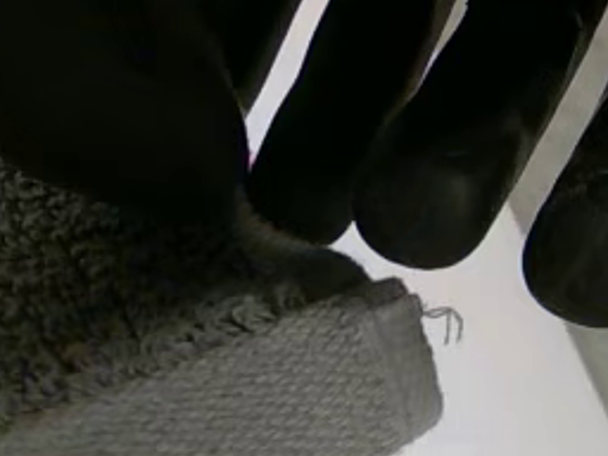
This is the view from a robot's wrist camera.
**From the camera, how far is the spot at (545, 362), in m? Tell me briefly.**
In this image, the depth of the spot at (545, 362) is roughly 0.520 m.

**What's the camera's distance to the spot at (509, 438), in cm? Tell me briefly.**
Seen from the camera, the spot at (509, 438) lies at a depth of 44.8 cm.

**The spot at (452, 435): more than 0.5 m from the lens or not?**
no

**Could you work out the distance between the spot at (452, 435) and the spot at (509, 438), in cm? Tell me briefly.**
The spot at (452, 435) and the spot at (509, 438) sit about 5.6 cm from each other.

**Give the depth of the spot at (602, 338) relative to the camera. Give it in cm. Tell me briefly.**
Seen from the camera, the spot at (602, 338) lies at a depth of 55.9 cm.

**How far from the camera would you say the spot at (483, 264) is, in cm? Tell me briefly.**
The spot at (483, 264) is at a depth of 50.7 cm.

